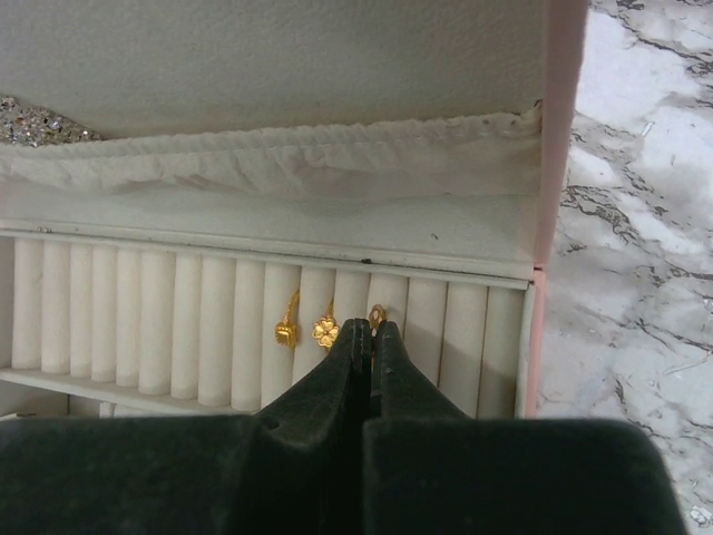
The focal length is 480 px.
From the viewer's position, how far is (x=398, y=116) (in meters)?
0.095

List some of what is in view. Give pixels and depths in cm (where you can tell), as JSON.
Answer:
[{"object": "pink box", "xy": [555, 167], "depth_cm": 10.4}, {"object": "gold ring", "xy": [374, 318]}]

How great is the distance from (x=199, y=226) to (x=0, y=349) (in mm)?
118

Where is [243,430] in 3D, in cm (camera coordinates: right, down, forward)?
(-0.8, 1.1, 3.4)

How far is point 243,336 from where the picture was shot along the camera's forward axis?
18.2cm

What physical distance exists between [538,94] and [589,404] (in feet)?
0.544

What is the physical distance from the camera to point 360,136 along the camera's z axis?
10.1 centimetres

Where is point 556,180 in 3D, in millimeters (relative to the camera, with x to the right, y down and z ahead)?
(47, -21, 110)

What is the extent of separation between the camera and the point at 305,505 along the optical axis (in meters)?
0.052

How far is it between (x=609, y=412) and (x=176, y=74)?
0.664 feet

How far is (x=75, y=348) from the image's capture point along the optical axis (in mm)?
211

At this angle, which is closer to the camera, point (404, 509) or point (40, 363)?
point (404, 509)

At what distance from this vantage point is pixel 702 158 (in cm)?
18.3

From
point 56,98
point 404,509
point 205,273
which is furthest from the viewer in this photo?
point 205,273

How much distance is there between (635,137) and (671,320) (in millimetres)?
77

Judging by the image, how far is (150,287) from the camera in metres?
0.195

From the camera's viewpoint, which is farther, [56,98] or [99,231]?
[99,231]

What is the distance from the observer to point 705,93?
0.598 feet
